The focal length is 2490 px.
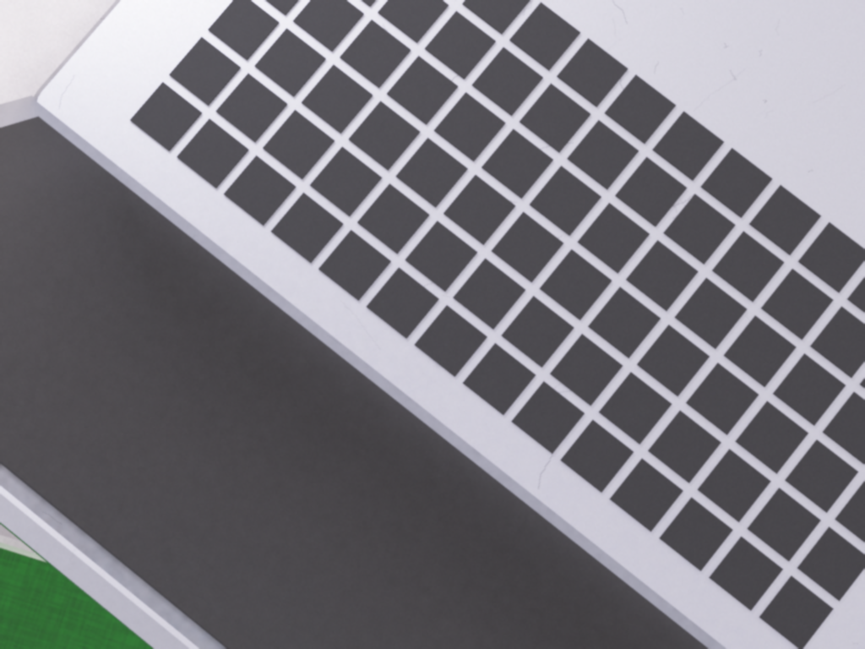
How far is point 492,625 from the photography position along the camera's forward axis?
67.0cm

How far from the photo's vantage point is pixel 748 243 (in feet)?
2.529

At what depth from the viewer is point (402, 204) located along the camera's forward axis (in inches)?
30.41

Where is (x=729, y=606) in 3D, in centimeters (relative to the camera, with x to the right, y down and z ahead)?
(8.9, 8.5, 74.9)

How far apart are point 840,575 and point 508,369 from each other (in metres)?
0.118

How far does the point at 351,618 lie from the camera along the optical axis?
2.063 feet

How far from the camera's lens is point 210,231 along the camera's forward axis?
771 millimetres

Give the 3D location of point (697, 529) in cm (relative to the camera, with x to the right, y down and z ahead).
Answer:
(8.0, 6.2, 75.3)

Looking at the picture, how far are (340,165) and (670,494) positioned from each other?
144 mm

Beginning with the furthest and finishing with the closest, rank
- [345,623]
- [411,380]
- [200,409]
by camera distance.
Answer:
[411,380] > [200,409] > [345,623]

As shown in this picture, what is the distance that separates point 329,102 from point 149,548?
22.1cm

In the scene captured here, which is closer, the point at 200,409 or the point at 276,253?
the point at 200,409

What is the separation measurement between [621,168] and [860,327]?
0.089m

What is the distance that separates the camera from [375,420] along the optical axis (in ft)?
2.402

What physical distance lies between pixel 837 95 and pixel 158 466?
0.269m

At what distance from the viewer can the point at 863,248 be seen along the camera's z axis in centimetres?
77.2

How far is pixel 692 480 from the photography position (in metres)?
0.757

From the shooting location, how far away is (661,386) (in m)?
0.762

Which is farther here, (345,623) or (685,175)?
(685,175)

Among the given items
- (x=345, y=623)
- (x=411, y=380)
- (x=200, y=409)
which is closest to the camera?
(x=345, y=623)

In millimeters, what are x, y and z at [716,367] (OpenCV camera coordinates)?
(87, 13, 763)

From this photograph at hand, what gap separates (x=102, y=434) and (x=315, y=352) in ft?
0.415
